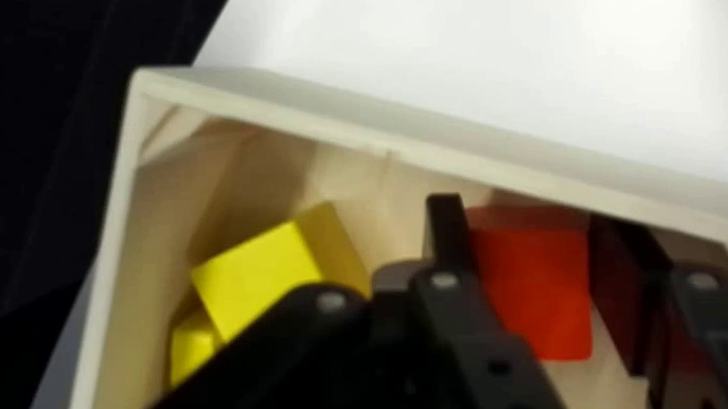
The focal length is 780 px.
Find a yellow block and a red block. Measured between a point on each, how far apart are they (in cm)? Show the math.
Yellow block: pixel (299, 253), depth ≈ 17.3 cm
Red block: pixel (530, 259), depth ≈ 16.5 cm
Offset in the image plane ≈ 5.0 cm
Depth offset = 17.3 − 16.5 = 0.8 cm
Total distance = √(offset in the image plane² + depth offset²) = √(5.0² + 0.8²) = 5.1 cm
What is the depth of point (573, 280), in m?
0.17
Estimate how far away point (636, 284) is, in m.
0.14
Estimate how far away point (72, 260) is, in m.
1.10
